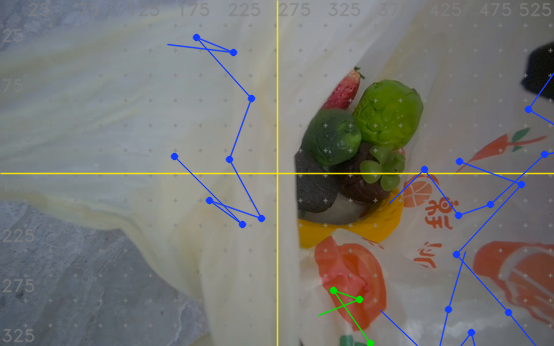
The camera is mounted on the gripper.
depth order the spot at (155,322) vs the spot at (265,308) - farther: The spot at (155,322)
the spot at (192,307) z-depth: 7 inches
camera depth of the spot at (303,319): 4 inches
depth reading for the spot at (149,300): 7 inches
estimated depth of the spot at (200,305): 7 inches
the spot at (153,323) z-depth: 6 inches
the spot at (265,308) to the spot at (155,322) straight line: 6 inches
